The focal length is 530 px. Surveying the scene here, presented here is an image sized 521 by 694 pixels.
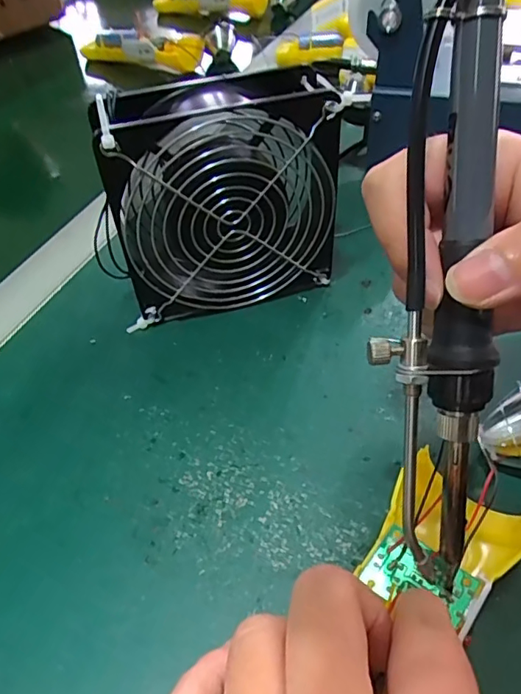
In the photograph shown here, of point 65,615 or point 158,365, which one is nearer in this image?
point 65,615

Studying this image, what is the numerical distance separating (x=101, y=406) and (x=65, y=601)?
0.325ft

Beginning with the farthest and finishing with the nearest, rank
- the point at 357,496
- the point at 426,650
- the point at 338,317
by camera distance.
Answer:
the point at 338,317 > the point at 357,496 > the point at 426,650

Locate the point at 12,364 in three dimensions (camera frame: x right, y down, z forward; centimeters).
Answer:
(-14.3, 1.0, 30.4)

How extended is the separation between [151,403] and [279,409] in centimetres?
6.9

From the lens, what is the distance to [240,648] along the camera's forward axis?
137mm

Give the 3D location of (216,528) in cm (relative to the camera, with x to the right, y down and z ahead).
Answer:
(-2.0, 8.1, 23.5)

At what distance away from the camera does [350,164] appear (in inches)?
16.95

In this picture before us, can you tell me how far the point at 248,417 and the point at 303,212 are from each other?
0.117 m

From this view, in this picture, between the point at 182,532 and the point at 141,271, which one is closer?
the point at 182,532

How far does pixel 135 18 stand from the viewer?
1113 millimetres

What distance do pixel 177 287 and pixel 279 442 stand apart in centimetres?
10.7

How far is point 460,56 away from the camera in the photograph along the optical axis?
151 mm

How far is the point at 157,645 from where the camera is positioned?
206 mm

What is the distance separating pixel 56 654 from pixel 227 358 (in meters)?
0.160

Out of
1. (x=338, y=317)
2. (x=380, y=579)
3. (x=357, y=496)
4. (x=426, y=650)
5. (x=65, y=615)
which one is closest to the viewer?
(x=426, y=650)

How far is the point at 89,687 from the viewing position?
7.72 inches

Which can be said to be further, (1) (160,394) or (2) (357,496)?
(1) (160,394)

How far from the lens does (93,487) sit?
251 millimetres

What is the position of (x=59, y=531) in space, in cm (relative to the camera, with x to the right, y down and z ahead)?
(-9.1, 8.4, 23.7)

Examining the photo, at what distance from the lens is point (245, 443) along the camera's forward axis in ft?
0.862

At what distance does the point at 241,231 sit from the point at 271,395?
90 mm

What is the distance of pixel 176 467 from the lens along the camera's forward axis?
256 mm
